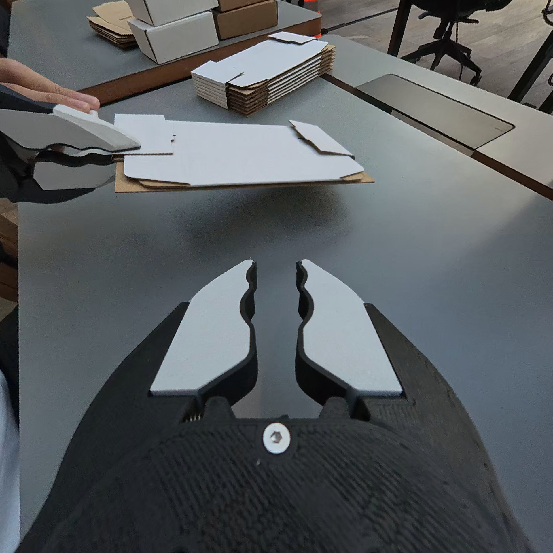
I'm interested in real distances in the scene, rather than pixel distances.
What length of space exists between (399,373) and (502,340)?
0.689 feet

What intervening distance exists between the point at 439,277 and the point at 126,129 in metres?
0.35

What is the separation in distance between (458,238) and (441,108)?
11.25 inches

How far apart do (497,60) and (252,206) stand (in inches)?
121.61

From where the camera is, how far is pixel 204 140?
0.790 ft

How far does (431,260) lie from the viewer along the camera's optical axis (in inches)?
9.67

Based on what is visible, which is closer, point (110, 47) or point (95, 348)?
point (95, 348)

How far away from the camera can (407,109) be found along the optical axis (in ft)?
1.30

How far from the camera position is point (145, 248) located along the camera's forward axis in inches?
11.07

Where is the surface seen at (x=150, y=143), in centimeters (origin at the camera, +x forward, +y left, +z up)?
(21.7, 11.8, 12.4)

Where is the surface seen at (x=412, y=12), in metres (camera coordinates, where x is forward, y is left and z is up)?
(2.734, -1.600, 3.107)

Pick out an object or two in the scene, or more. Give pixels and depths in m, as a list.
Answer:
- table [419,269]: 0.242 m
- flat box [239,155]: 0.230 m

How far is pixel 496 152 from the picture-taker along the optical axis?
0.33 meters

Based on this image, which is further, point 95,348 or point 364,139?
point 364,139

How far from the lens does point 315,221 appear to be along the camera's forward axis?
0.28 m

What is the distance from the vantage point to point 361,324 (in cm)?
8.4

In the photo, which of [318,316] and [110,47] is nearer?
[318,316]

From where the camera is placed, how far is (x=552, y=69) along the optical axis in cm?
185.3
